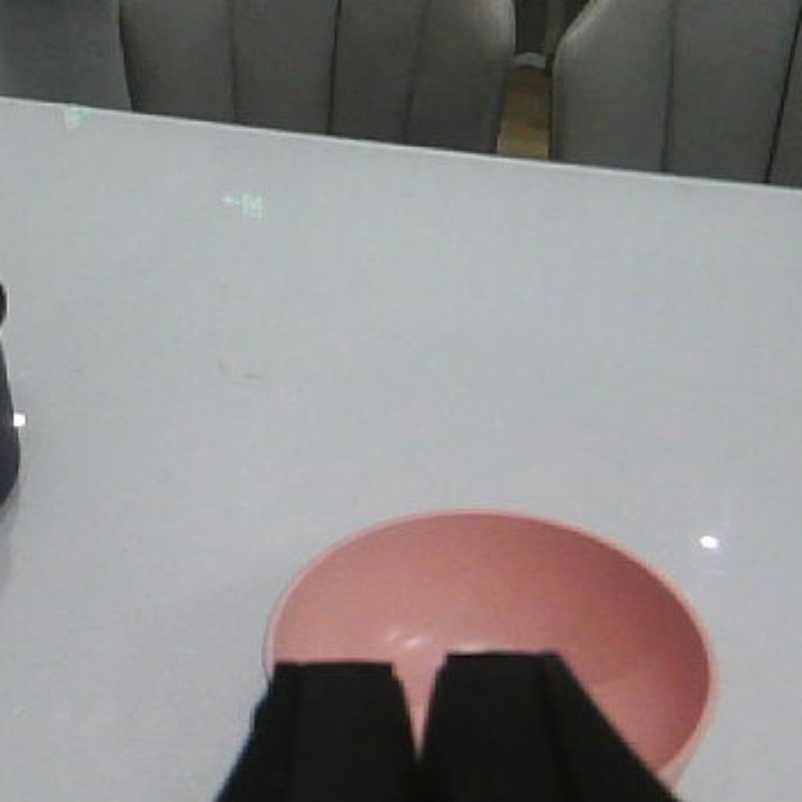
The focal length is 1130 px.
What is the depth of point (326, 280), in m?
0.70
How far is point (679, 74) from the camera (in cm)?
121.1
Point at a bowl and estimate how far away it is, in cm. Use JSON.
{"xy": [415, 587], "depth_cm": 39.7}
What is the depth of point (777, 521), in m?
0.49
